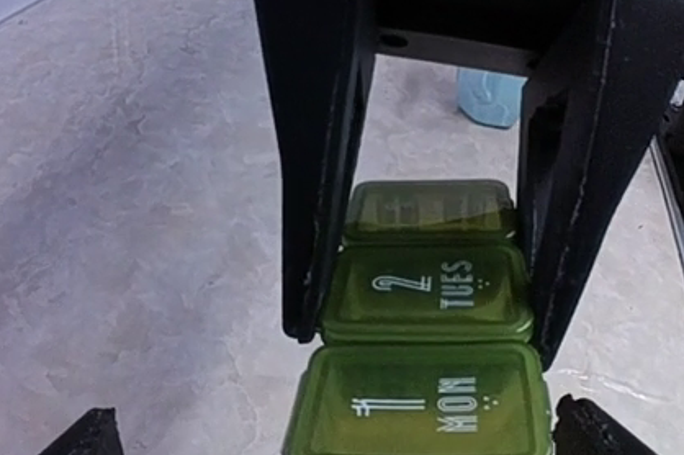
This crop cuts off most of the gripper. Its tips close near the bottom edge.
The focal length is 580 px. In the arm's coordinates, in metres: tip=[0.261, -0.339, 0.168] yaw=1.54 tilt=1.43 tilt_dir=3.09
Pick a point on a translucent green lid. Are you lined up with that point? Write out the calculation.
Translucent green lid: pixel (393, 292)
Going straight down, the gripper lands at: (339, 439)
Error right in the image ≈ 0.009 m
Error up in the image ≈ 0.022 m
Image right, in the arm's axes = (cos(yaw), sin(yaw)) = (cos(1.54), sin(1.54)) = (0.031, 1.000)
Image up, in the arm's axes = (-sin(yaw), cos(yaw)) = (-1.000, 0.031)
Move = error right · image right + error up · image up = 0.009 · (0.031, 1.000) + 0.022 · (-1.000, 0.031) = (-0.022, 0.010) m
New position = tip + move = (0.261, -0.339) + (-0.022, 0.010) = (0.239, -0.329) m
Distance to move = √((-0.022)² + 0.010²) = 0.024 m
Lined up (within 0.02 m)? 0.024 ≥ 0.02, so no
